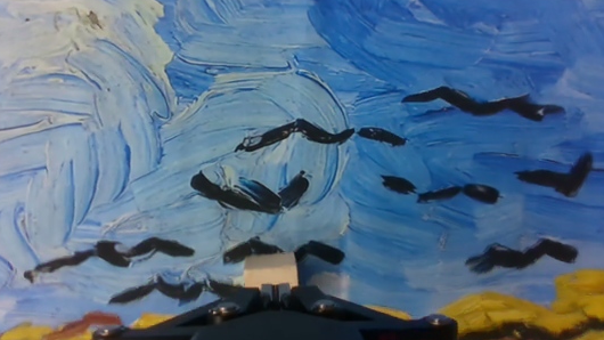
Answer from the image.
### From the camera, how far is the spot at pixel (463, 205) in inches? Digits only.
12.6

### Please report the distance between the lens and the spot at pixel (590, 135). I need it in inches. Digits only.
12.7

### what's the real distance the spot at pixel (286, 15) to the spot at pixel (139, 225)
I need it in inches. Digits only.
6.0

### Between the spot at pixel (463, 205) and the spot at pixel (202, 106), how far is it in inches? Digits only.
6.7

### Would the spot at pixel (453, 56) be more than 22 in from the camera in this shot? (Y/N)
N

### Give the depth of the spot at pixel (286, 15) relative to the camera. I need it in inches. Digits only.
12.0

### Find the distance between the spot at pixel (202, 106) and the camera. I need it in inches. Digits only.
12.0

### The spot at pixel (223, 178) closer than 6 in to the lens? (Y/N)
N

